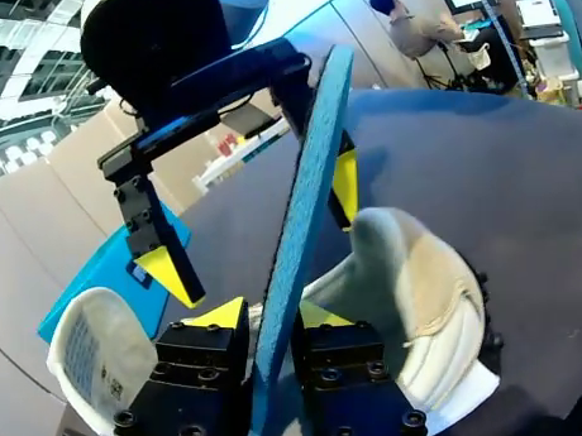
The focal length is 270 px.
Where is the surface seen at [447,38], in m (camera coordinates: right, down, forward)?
(1.041, -1.114, 1.212)

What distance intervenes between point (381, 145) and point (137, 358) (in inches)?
16.29

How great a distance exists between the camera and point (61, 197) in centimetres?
168.7

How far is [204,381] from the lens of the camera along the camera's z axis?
0.06 m

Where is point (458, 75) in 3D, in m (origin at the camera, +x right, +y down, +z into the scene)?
(1.219, -0.972, 1.425)

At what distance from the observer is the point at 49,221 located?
1.50m

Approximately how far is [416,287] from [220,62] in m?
0.14

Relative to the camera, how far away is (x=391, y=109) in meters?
0.49

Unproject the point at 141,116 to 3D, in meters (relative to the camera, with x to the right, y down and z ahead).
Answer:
(-0.088, -0.059, 0.131)

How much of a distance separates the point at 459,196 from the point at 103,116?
2.93 metres

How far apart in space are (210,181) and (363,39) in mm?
1569

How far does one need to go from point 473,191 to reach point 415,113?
0.26 meters

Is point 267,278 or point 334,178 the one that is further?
point 267,278

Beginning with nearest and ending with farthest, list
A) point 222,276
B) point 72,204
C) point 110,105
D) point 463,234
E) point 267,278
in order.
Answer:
1. point 463,234
2. point 267,278
3. point 222,276
4. point 72,204
5. point 110,105

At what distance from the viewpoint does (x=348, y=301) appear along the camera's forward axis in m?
0.12

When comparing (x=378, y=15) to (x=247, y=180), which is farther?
(x=378, y=15)

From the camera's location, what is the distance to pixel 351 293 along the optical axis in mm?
121

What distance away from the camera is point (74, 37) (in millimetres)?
3018

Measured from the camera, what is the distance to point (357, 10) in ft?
4.89

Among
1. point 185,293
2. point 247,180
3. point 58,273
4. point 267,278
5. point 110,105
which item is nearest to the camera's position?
point 185,293

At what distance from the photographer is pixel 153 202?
0.434 feet

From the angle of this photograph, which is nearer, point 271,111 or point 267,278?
point 267,278
